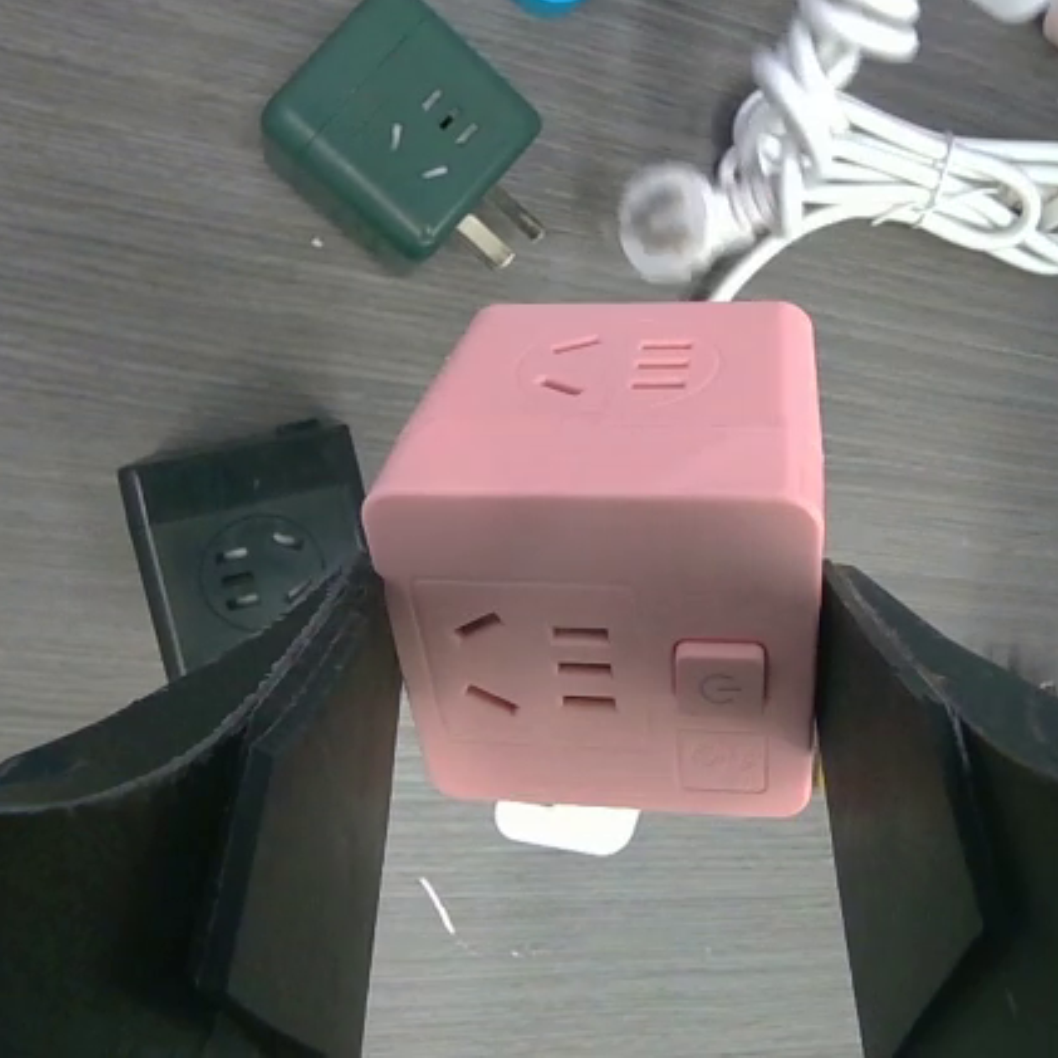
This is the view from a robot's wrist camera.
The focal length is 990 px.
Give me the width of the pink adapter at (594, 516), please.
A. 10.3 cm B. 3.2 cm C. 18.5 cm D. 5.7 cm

D. 5.7 cm

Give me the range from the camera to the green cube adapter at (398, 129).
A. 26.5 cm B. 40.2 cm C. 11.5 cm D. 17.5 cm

A. 26.5 cm

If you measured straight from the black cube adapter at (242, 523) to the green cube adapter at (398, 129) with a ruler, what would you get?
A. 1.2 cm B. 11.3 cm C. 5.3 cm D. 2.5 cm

B. 11.3 cm

